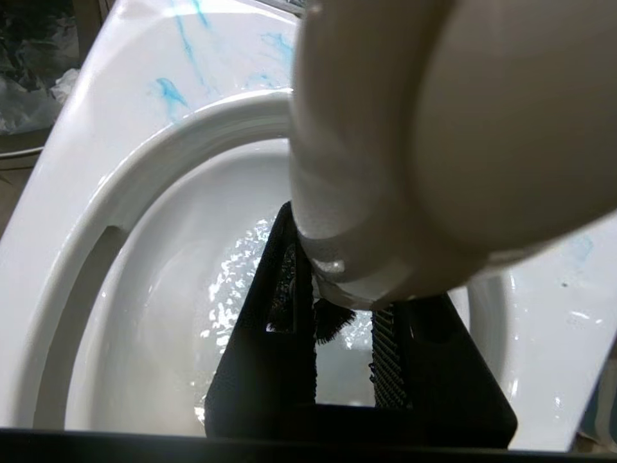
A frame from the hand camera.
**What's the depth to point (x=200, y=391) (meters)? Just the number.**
0.364

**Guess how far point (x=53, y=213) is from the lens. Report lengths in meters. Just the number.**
0.257

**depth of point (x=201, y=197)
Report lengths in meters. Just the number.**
0.342

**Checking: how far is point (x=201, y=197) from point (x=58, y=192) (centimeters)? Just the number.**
10.9

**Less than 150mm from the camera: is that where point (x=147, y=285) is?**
No

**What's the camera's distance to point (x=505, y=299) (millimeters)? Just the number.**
262

